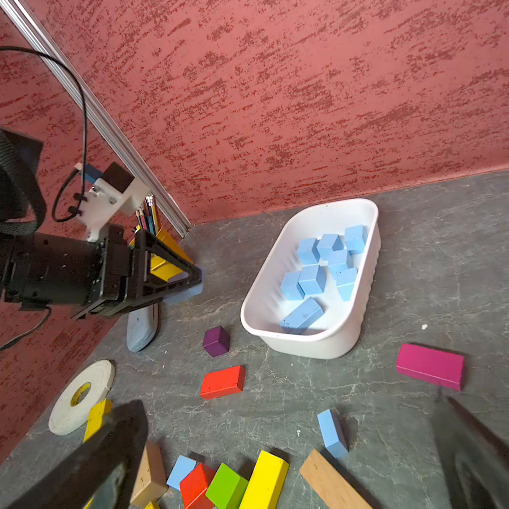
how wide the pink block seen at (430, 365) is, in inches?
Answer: 1.2 inches
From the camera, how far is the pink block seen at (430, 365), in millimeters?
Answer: 299 millimeters
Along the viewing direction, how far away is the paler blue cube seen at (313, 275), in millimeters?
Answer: 446 millimeters
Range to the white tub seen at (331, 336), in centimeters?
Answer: 32.8 centimeters
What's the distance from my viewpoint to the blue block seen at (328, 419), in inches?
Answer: 11.5 inches
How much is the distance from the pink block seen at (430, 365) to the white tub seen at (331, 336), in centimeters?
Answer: 10.2 centimeters
